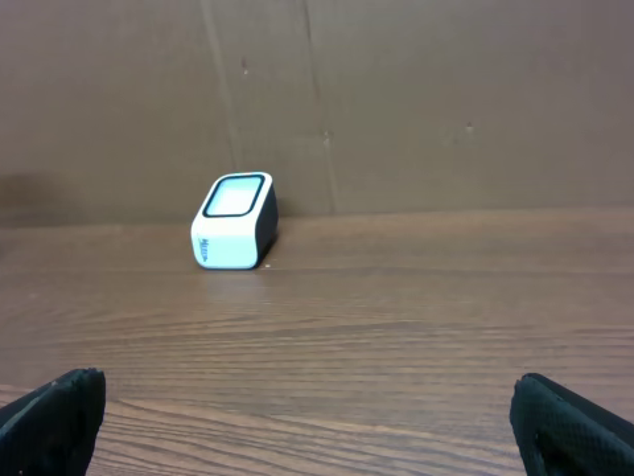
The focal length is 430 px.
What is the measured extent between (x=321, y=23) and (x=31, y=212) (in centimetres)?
66.3

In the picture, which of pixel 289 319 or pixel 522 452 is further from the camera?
pixel 289 319

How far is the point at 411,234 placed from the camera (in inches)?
22.16

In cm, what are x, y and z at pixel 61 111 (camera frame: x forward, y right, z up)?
(69.6, -42.3, 20.9)

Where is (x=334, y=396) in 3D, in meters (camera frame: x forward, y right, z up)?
(0.334, 0.014, -0.123)

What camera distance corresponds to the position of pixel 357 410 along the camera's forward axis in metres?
0.32

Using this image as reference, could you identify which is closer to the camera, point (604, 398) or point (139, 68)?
point (604, 398)

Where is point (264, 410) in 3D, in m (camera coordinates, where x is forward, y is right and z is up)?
(0.331, -0.040, -0.134)

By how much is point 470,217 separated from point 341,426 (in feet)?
1.22

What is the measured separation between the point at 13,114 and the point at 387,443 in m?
0.80

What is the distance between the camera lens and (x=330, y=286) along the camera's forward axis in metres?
0.48

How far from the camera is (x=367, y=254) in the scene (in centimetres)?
53.1

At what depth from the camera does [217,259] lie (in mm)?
542

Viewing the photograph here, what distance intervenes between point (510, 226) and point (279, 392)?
0.36 m

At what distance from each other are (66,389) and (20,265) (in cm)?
71.5

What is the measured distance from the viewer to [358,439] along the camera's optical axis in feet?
0.97

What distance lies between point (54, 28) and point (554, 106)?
710 millimetres

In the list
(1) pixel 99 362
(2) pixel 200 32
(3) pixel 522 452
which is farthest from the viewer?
(2) pixel 200 32

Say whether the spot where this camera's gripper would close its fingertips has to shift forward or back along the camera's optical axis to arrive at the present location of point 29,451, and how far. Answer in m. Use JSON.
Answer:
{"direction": "back", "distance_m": 0.024}

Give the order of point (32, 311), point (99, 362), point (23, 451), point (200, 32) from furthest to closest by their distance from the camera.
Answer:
point (200, 32) > point (32, 311) > point (99, 362) > point (23, 451)

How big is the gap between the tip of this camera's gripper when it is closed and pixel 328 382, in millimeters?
266

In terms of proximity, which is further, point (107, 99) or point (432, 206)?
point (107, 99)

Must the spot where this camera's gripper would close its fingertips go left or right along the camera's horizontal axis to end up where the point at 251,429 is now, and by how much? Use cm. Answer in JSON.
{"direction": "left", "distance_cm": 4.6}

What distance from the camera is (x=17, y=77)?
68.7 cm

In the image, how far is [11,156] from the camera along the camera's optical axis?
766 mm

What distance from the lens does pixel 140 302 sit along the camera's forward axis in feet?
1.66

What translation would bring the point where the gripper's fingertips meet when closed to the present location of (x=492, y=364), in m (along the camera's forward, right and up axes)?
(0.246, 0.140, -0.065)
